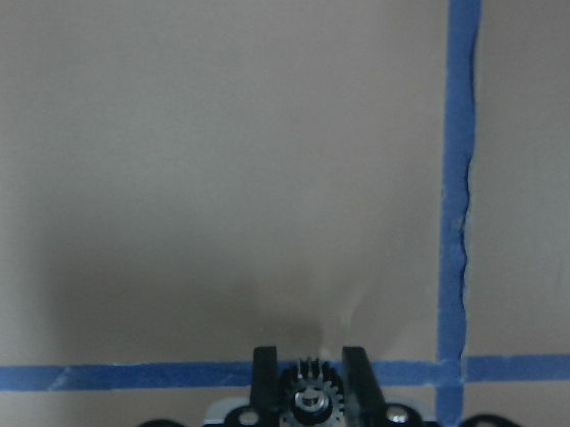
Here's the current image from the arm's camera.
**Question:** Depth of the point at (374, 24) from the viewer? Don't use digits.
**Answer:** fifteen centimetres

**Question:** the depth at the point at (126, 105)? Don't use digits.
**Answer:** fifteen centimetres

**Question:** Given 10 centimetres, is the point at (82, 358) nearer the camera than that? Answer yes or no.
**Answer:** no

